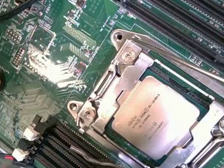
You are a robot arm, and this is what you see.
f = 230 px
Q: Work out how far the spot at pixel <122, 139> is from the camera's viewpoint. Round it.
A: 15 cm
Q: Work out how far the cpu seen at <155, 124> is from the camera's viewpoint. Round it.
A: 14 cm
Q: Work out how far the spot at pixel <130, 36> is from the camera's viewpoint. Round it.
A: 15 cm
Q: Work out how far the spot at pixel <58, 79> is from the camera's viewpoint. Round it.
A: 16 cm
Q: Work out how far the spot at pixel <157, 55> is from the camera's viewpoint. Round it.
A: 14 cm
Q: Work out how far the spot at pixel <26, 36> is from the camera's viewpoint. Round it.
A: 16 cm
